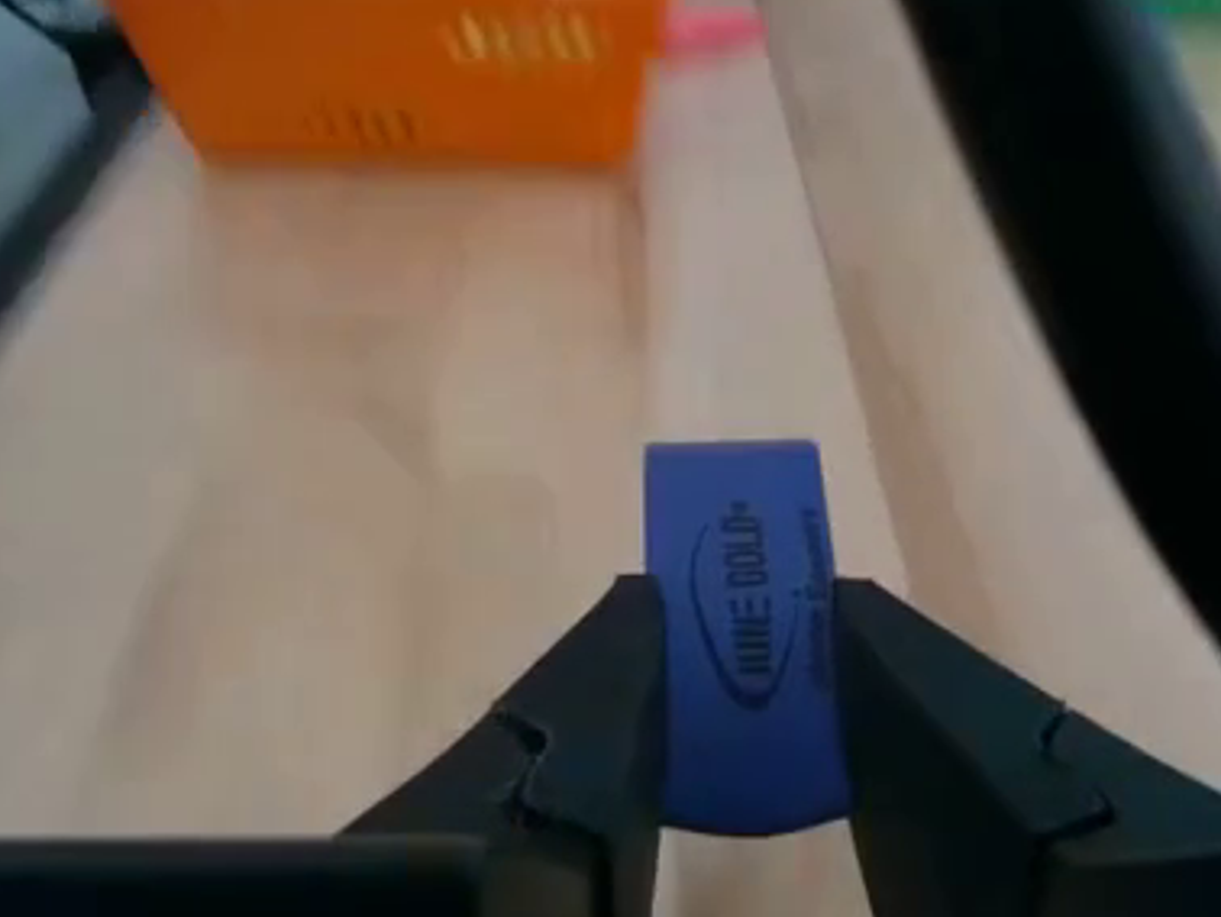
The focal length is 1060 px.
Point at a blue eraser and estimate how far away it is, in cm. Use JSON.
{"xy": [734, 495], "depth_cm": 11.0}
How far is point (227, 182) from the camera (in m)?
0.291
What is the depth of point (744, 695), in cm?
9.7
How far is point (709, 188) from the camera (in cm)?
29.9
